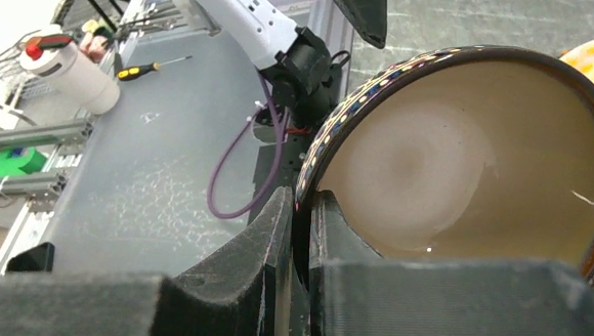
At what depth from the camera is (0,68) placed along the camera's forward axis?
265.9 centimetres

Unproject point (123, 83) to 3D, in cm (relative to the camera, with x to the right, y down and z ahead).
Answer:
(-35.7, -17.5, 93.0)

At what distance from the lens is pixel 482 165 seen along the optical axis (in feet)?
0.535

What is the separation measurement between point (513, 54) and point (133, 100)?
0.855 m

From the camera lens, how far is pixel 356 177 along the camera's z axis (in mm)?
160

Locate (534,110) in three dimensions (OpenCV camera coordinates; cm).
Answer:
(8.1, -2.0, 14.5)

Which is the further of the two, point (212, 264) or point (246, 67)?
point (246, 67)

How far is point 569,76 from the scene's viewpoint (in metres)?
0.129

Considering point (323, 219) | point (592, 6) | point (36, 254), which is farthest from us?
point (36, 254)

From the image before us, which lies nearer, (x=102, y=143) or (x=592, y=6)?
(x=592, y=6)

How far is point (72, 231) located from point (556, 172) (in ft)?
2.476

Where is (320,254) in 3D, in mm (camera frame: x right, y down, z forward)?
(5, 17, 90)

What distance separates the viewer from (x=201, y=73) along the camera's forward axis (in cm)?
85.2

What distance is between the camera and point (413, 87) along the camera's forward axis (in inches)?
5.84

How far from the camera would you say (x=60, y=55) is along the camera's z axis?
767mm

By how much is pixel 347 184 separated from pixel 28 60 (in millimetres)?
795

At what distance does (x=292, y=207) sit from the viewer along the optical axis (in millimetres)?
127

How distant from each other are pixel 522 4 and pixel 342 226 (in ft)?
2.313

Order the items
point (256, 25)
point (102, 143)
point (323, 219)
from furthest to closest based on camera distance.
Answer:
point (102, 143) → point (256, 25) → point (323, 219)

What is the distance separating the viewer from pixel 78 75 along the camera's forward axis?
811mm

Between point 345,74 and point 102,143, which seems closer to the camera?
point 345,74

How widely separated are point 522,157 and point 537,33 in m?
0.571

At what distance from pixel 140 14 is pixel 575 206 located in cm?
109.2
